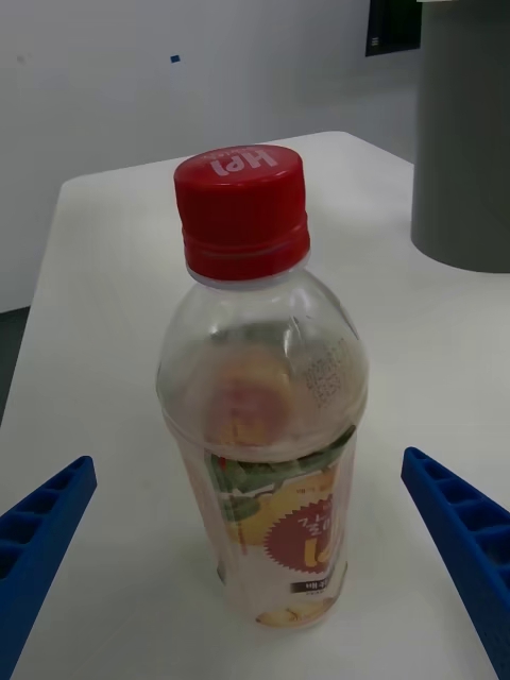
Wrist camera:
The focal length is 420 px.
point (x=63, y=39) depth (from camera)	1357 mm.
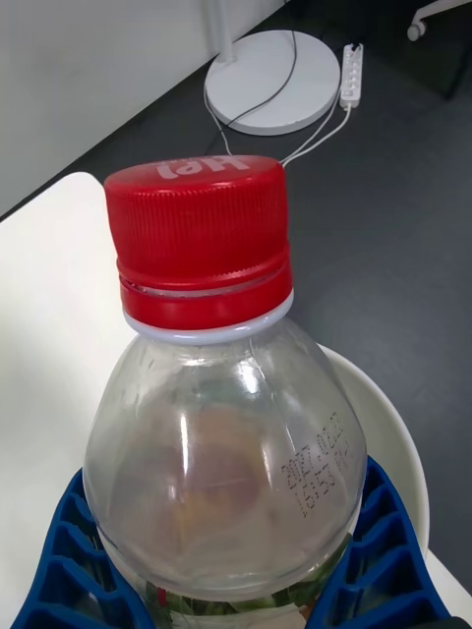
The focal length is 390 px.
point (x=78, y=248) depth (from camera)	608 mm.
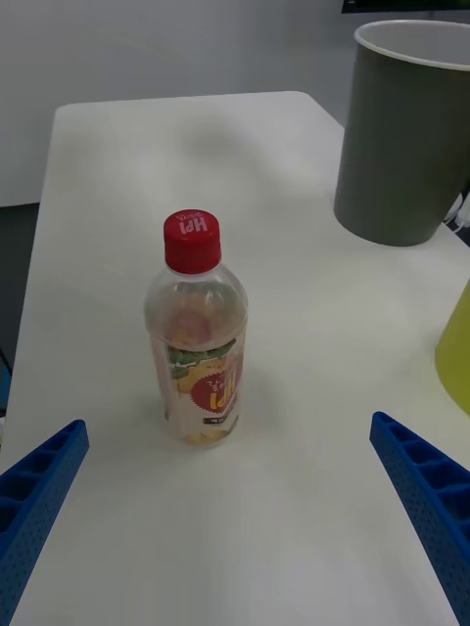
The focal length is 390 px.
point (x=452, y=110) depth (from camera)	393 mm.
